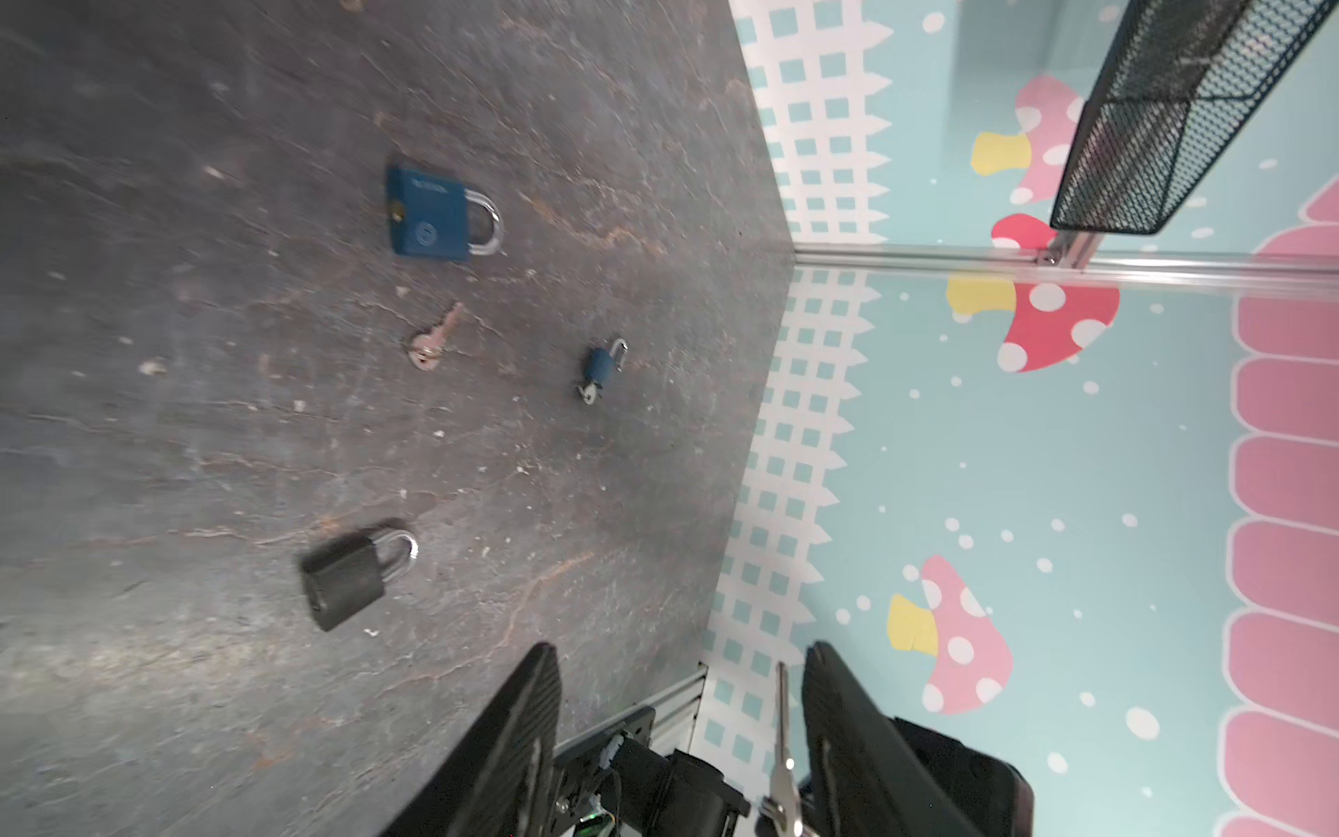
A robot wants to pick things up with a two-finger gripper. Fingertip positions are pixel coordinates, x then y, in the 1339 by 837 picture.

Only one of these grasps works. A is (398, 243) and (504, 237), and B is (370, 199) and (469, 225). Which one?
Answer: B

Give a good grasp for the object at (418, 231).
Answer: [[366, 208], [472, 225]]

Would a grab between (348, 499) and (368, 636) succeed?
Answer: Yes

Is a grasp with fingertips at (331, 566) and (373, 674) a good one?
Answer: No

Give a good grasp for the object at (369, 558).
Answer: [[351, 519], [376, 610]]

